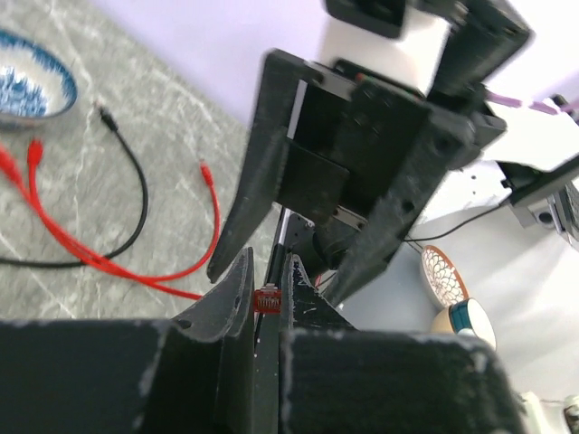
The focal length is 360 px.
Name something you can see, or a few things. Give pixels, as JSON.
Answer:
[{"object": "black cable", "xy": [146, 200]}]

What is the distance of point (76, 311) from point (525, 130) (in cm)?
46.7

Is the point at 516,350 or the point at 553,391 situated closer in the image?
the point at 516,350

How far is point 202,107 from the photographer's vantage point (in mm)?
636

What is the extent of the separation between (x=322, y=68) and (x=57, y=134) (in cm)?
38.0

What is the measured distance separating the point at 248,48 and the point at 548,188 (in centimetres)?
52.2

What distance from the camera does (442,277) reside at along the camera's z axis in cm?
90.0

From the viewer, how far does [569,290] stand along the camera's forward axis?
1.069m

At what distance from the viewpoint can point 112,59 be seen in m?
0.546

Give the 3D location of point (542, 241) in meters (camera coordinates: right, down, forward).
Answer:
(0.701, 0.062, 0.967)

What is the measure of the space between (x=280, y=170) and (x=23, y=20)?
0.499 metres

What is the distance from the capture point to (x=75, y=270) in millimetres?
357

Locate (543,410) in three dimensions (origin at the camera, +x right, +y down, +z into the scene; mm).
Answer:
(601, 450, 827)

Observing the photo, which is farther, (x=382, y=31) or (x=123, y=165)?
(x=123, y=165)

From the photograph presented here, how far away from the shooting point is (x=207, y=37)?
0.633m

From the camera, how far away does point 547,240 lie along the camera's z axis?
3.149 feet

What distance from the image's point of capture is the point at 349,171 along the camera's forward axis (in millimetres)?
201

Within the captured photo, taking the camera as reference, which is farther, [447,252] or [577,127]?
[447,252]
